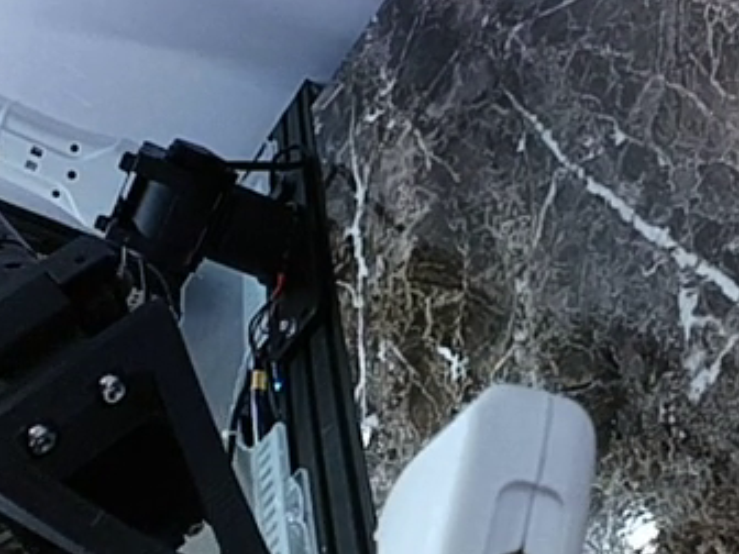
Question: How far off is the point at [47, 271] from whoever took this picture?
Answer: Maybe 0.184 m.

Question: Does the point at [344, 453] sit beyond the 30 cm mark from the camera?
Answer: Yes.

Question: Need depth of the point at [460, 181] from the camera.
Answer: Around 0.421 m.

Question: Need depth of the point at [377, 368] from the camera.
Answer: 0.432 m or so.

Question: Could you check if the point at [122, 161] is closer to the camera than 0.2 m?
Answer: No.

